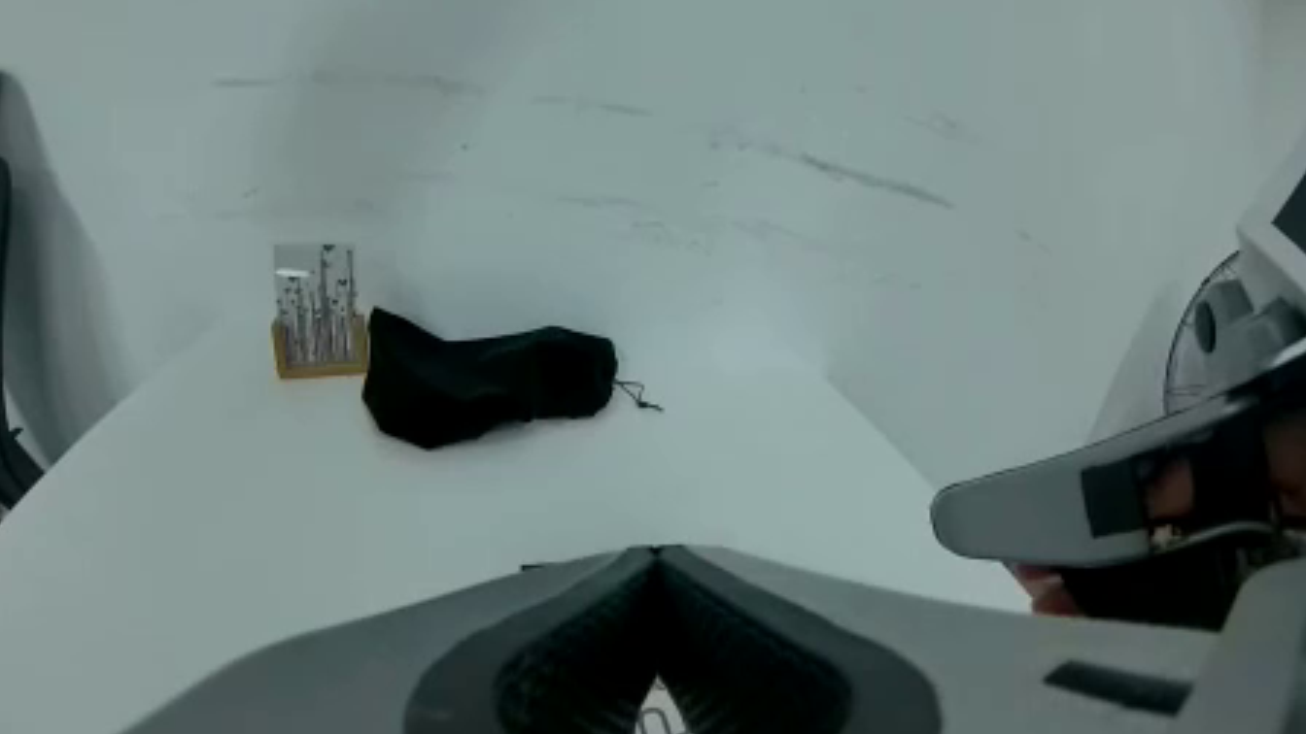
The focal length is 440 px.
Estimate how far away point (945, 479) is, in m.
0.899
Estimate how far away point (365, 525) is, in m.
0.287
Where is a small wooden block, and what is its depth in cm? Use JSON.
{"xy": [313, 353], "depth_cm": 42.9}
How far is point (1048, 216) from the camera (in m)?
0.658
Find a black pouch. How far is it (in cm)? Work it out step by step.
Location: (482, 377)
Edge pixels: (366, 376), (610, 400)
Size in pixels = √((610 - 366)² + (400 - 376)²) = 245 px
Real size ≈ 26.4 cm
Depth = focal length × real size / size in pixels = 440 × 26.4 / 245 = 47.4 cm
